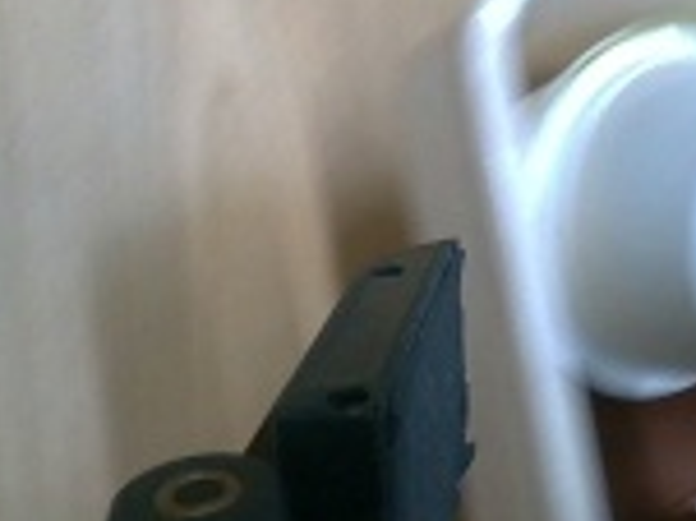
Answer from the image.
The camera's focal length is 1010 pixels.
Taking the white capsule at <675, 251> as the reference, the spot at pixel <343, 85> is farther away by 74 millimeters.
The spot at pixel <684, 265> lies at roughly 115 millimeters from the camera.
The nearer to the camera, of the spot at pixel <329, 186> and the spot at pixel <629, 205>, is the spot at pixel <629, 205>.
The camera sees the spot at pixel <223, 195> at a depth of 169 millimeters.
